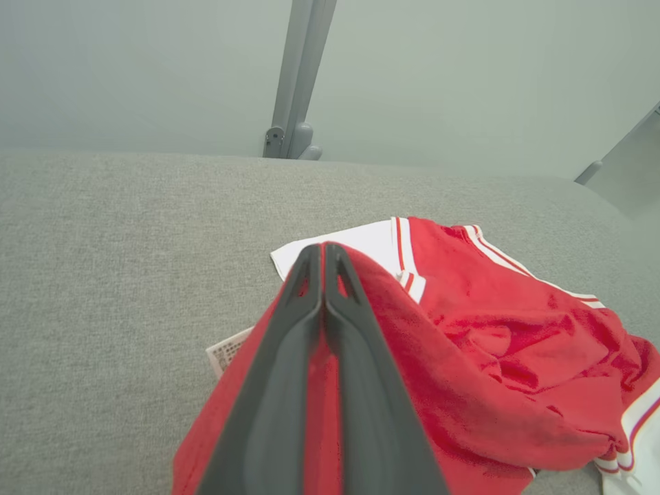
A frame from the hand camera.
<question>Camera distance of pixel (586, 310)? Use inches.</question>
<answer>11.4 inches</answer>
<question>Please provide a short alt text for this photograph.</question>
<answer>A robotic gripper is positioned over red and white fabric on a grey surface.</answer>
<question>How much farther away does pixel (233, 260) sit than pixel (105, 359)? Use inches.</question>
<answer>2.7 inches</answer>
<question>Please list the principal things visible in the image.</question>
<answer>Gripper, red and white fabric, grey textile surface, pale panels</answer>
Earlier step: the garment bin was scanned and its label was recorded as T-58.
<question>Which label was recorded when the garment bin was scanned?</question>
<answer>The label recorded for the garment bin was T-58.</answer>
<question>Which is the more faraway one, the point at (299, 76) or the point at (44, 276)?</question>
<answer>The point at (299, 76)</answer>
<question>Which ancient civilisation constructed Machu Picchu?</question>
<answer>The Inca civilisation</answer>
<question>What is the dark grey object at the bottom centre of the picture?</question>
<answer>The gripper's jaws</answer>
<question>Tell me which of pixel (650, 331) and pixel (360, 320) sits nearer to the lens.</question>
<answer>Pixel (360, 320)</answer>
